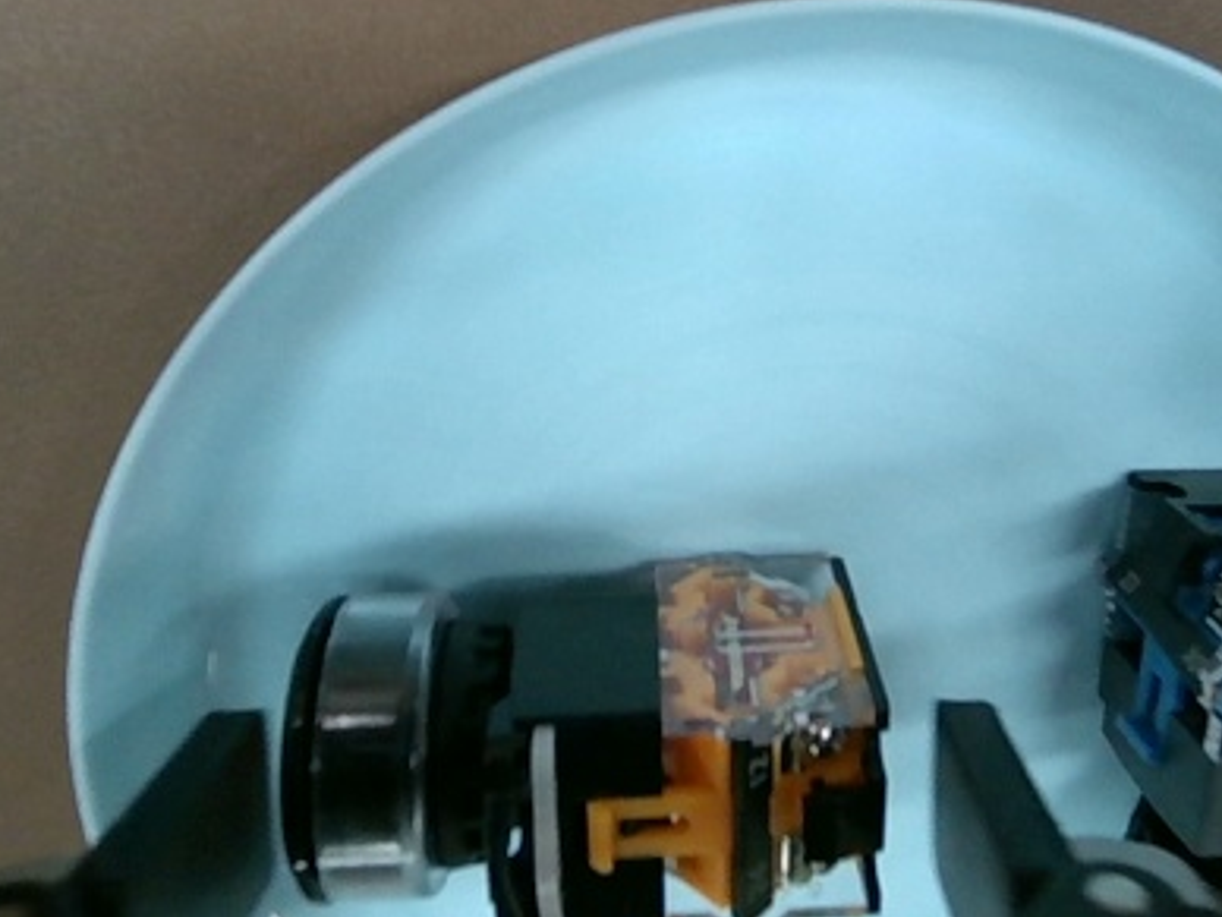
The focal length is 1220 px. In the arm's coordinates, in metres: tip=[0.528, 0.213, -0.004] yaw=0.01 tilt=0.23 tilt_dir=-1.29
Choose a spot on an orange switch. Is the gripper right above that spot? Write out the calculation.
Orange switch: pixel (596, 754)
Spot straight below the gripper: (607, 740)
Offset right in the picture ≈ -0.001 m
Offset up in the picture ≈ 0.021 m
Picture right, in the arm's axes = (cos(yaw), sin(yaw)) = (cos(0.01), sin(0.01)) = (1.000, 0.010)
Picture up, in the arm's axes = (-sin(yaw), cos(yaw)) = (-0.010, 1.000)
Move = offset right * picture right + offset up * picture up = -0.001 * (1.000, 0.010) + 0.021 * (-0.010, 1.000) = (-0.001, 0.021) m
Goal = tip + move = (0.528, 0.213) + (-0.001, 0.021) = (0.527, 0.234) m
Length of the move = sqrt((-0.001)^2 + 0.021^2) = 0.021 m
Lined up (within 0.02 m)? 0.021 >= 0.02, so no
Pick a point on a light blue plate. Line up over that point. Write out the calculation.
Light blue plate: pixel (738, 234)
Spot straight below the gripper: (607, 740)
Offset right in the picture ≈ 0.019 m
Offset up in the picture ≈ 0.069 m
Picture right, in the arm's axes = (cos(yaw), sin(yaw)) = (cos(0.01), sin(0.01)) = (1.000, 0.010)
Picture up, in the arm's axes = (-sin(yaw), cos(yaw)) = (-0.010, 1.000)
Move = offset right * picture right + offset up * picture up = 0.019 * (1.000, 0.010) + 0.069 * (-0.010, 1.000) = (0.018, 0.069) m
Goal = tip + move = (0.528, 0.213) + (0.018, 0.069) = (0.546, 0.282) m
Length of the move = sqrt(0.018^2 + 0.069^2) = 0.071 m
Already lined up (within 0.02 m)? 0.071 >= 0.02, so no
